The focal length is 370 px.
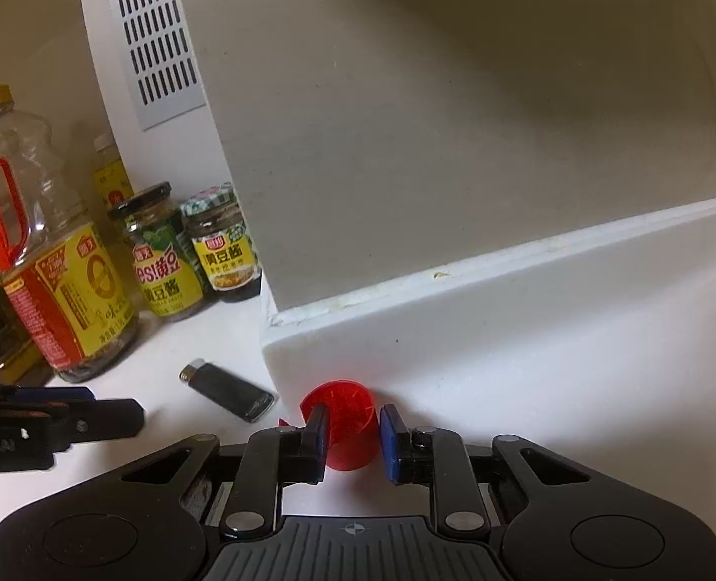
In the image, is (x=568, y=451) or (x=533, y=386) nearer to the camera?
(x=568, y=451)

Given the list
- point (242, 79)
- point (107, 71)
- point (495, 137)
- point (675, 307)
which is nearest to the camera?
point (242, 79)

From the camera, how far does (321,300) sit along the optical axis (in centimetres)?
17.5

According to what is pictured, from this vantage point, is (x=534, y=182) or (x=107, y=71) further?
(x=107, y=71)

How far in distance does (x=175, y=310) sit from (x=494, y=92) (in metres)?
0.311

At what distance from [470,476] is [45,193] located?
1.152 ft

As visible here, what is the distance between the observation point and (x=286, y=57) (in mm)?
126

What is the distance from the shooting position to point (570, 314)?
190 millimetres

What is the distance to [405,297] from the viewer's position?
16.9 centimetres

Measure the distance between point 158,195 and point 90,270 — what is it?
0.294 ft

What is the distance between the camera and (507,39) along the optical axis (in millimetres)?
133

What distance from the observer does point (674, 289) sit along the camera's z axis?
0.200 meters

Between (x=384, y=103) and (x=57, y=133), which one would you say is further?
(x=57, y=133)

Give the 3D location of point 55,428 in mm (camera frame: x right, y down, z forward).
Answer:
(-110, 47, 96)

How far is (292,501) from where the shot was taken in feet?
0.478

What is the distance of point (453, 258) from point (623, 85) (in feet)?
0.492

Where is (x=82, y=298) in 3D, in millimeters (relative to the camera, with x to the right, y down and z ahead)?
(-234, 2, 258)

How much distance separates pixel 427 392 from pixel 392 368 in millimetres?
23

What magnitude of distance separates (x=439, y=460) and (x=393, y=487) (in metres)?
0.079

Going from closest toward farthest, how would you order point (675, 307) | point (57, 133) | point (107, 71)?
point (675, 307) < point (107, 71) < point (57, 133)

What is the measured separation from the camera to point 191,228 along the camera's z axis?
0.306m

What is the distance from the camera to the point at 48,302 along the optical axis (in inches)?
9.28

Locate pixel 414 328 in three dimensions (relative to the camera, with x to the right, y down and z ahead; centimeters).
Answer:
(2.6, 1.8, 17.4)
